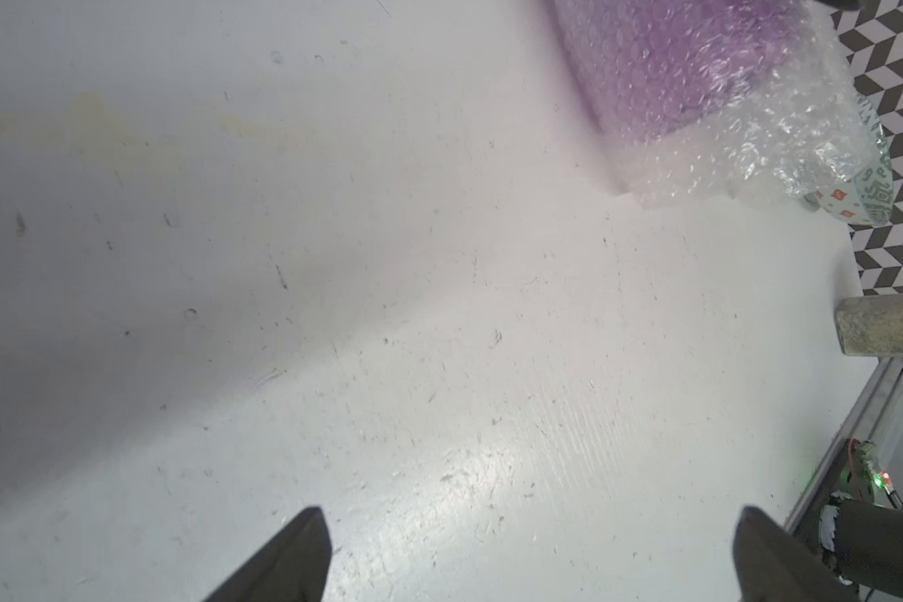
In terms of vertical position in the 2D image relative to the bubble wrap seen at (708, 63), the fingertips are further down.
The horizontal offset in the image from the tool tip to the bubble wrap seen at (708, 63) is 11.0 centimetres right.
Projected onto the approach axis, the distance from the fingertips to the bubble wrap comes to 17.7 centimetres.
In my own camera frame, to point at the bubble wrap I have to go up.
